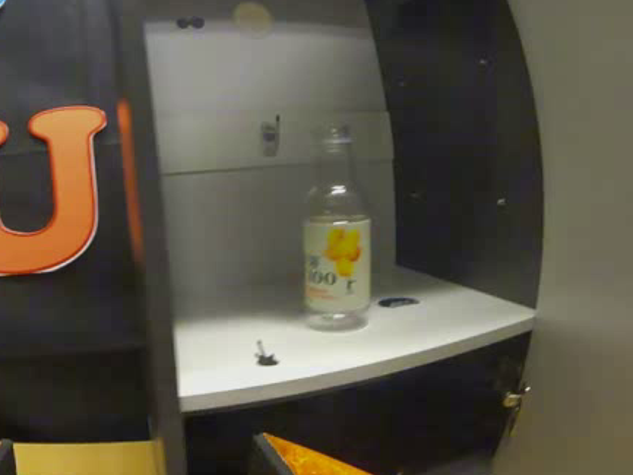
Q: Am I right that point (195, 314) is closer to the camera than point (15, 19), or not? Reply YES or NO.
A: YES
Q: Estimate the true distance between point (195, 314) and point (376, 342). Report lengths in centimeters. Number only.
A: 18.3
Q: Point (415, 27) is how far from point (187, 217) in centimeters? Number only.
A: 37.9
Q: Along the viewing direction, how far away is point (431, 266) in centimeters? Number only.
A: 57.0
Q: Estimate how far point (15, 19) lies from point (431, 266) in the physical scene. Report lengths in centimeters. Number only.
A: 74.3
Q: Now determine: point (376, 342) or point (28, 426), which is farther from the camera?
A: point (28, 426)
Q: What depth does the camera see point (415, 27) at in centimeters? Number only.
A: 50.5
